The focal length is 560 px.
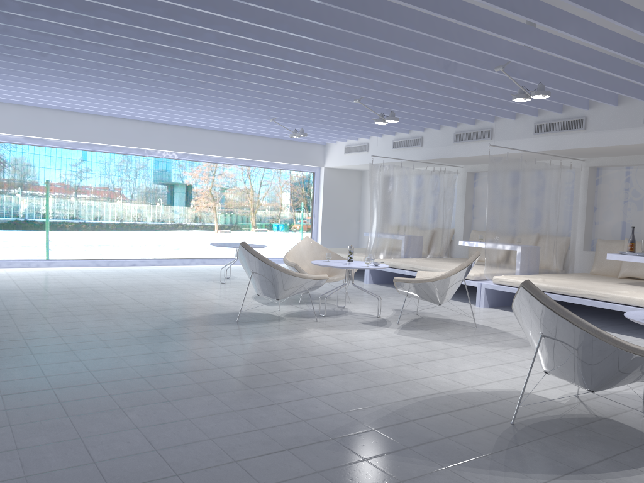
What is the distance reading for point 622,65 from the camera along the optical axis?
518 cm

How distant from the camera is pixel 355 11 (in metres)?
3.86

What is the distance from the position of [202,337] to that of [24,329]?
1436 mm

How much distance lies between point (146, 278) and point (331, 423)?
5852 mm

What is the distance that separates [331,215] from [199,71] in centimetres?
612

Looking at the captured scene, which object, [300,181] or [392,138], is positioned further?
[300,181]

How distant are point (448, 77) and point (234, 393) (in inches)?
164

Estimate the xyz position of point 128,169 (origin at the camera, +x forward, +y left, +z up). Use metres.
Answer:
(10.96, 3.80, 1.42)

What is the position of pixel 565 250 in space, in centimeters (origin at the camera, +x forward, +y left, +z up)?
(777, -339, -13)

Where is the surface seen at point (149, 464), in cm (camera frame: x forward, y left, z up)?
(227, 70, -91)

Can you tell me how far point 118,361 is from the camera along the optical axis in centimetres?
371

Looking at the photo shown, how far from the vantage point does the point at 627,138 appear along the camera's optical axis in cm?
637

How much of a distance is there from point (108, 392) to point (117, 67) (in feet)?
13.4

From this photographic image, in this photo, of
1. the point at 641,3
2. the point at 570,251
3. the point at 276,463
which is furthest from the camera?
the point at 570,251

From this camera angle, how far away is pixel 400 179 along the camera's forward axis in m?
8.91

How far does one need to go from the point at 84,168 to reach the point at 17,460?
915cm

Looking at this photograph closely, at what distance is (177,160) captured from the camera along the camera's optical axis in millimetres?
11494

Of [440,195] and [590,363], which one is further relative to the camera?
[440,195]

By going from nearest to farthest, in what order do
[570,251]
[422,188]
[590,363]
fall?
[590,363]
[570,251]
[422,188]

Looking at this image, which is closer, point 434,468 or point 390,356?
point 434,468

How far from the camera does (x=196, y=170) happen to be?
11746mm

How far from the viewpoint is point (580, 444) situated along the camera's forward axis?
268 cm

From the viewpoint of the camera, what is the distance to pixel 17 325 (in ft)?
15.2
